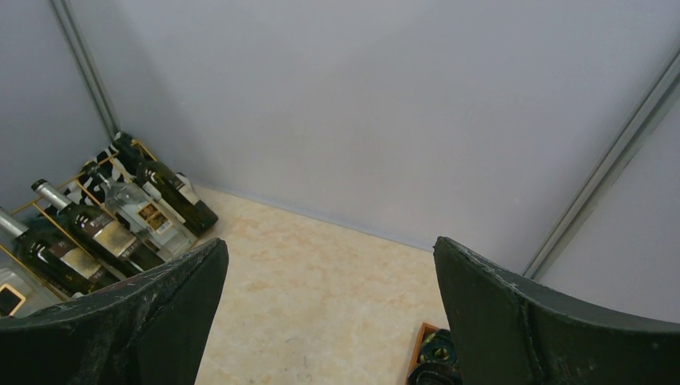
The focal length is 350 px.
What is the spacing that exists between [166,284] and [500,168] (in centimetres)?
73.2

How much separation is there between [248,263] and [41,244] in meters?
0.396

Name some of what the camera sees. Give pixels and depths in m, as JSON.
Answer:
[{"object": "rack", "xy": [18, 258], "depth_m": 0.628}]

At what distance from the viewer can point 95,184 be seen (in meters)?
0.750

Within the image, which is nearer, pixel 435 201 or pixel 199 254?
pixel 199 254

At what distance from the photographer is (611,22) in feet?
1.683

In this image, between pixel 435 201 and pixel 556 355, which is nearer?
pixel 556 355

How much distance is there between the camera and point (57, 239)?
2.131 ft

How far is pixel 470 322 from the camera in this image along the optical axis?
0.109 metres

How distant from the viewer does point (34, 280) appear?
2.016 feet

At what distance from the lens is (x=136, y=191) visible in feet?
2.523

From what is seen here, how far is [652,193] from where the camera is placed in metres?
0.517

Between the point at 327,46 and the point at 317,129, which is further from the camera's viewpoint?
the point at 317,129

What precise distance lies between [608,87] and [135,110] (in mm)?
1087

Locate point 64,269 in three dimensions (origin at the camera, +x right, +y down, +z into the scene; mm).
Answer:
(-510, 137, 633)

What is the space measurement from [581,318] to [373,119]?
70.2cm

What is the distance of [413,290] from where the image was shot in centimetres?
80.8

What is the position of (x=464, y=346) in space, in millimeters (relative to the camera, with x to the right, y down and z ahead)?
(41, 50, 114)
